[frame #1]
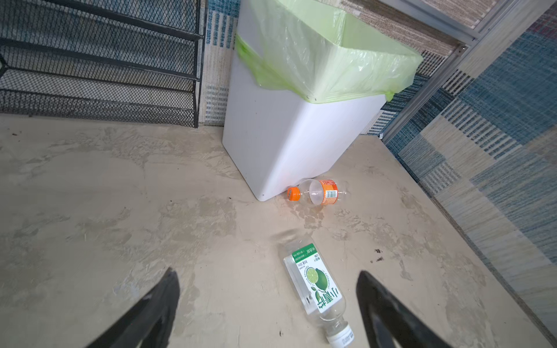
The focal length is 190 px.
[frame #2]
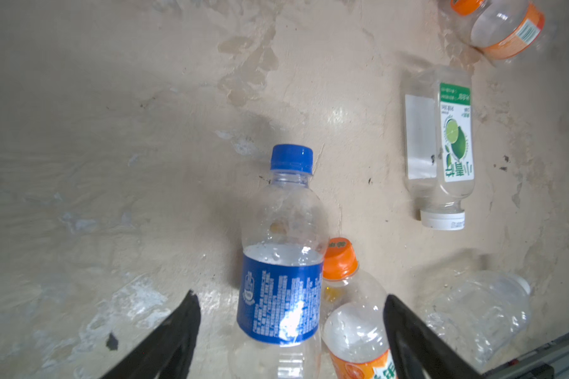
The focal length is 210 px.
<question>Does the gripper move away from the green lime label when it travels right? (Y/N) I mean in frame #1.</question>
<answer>N.</answer>
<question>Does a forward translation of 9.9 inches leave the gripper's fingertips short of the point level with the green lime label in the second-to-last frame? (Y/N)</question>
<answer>N.</answer>
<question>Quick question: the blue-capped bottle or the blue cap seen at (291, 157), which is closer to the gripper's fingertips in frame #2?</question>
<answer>The blue-capped bottle.</answer>
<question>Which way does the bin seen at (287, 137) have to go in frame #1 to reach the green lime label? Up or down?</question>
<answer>Down.</answer>
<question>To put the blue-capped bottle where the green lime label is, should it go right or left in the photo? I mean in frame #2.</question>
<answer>Right.</answer>
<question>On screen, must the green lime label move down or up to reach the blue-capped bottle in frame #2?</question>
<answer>Down.</answer>
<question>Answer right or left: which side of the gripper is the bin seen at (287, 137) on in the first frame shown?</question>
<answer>Right.</answer>
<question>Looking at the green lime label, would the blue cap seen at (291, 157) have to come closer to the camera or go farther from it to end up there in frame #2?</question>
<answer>Farther.</answer>
